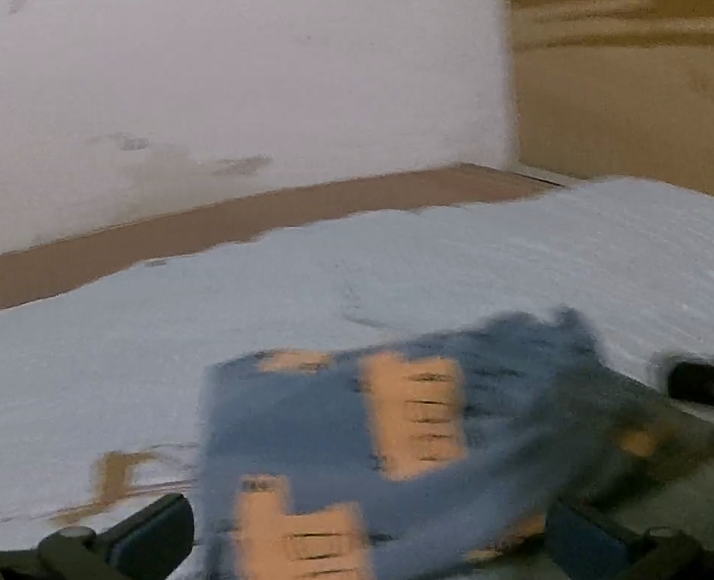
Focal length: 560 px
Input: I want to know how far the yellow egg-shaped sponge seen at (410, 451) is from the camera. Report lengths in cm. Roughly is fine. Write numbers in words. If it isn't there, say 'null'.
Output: null
